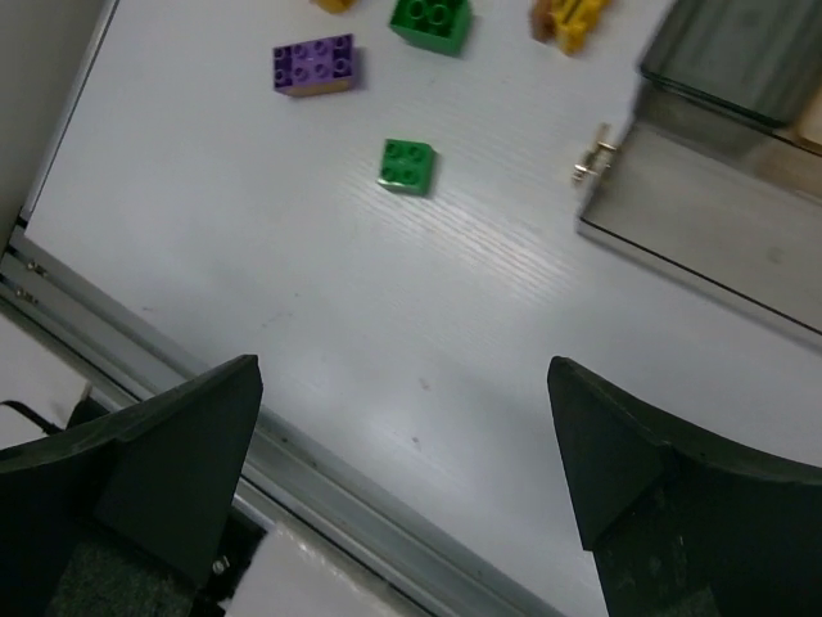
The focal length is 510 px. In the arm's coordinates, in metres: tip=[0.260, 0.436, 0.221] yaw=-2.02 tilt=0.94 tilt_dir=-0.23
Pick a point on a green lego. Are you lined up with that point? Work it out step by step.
Green lego: pixel (432, 25)
Where the gripper would land if lowered vertically: (502, 343)
Gap right in the picture ≈ -0.041 m
Gap up in the picture ≈ 0.212 m
Picture right, in the arm's axes = (cos(yaw), sin(yaw)) = (cos(-2.02), sin(-2.02)) = (-0.434, -0.901)
Picture up, in the arm's axes = (-sin(yaw), cos(yaw)) = (0.901, -0.434)
Move = gap right × picture right + gap up × picture up = -0.041 × (-0.434, -0.901) + 0.212 × (0.901, -0.434) = (0.209, -0.055) m
Target = tip + move = (0.260, 0.436) + (0.209, -0.055) = (0.469, 0.381) m
Distance to move = √(0.209² + (-0.055)²) = 0.216 m
Lined up (within 0.02 m)? 0.216 ≥ 0.02, so no
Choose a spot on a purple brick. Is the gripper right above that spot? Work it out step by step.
Purple brick: pixel (312, 67)
Where the gripper would land if lowered vertically: (502, 343)
Gap right in the picture ≈ -0.128 m
Gap up in the picture ≈ 0.195 m
Picture right, in the arm's axes = (cos(yaw), sin(yaw)) = (cos(-2.02), sin(-2.02)) = (-0.434, -0.901)
Picture up, in the arm's axes = (-sin(yaw), cos(yaw)) = (0.901, -0.434)
Move = gap right × picture right + gap up × picture up = -0.128 × (-0.434, -0.901) + 0.195 × (0.901, -0.434) = (0.231, 0.031) m
Target = tip + move = (0.260, 0.436) + (0.231, 0.031) = (0.491, 0.467) m
Distance to move = √(0.231² + 0.031²) = 0.233 m
Lined up (within 0.02 m)? 0.233 ≥ 0.02, so no
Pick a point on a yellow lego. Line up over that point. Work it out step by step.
Yellow lego: pixel (569, 32)
Where the gripper would land if lowered vertically: (502, 343)
Gap right in the picture ≈ 0.047 m
Gap up in the picture ≈ 0.188 m
Picture right, in the arm's axes = (cos(yaw), sin(yaw)) = (cos(-2.02), sin(-2.02)) = (-0.434, -0.901)
Picture up, in the arm's axes = (-sin(yaw), cos(yaw)) = (0.901, -0.434)
Move = gap right × picture right + gap up × picture up = 0.047 × (-0.434, -0.901) + 0.188 × (0.901, -0.434) = (0.149, -0.124) m
Target = tip + move = (0.260, 0.436) + (0.149, -0.124) = (0.409, 0.312) m
Distance to move = √(0.149² + (-0.124)²) = 0.194 m
Lined up already (within 0.02 m)? 0.194 ≥ 0.02, so no
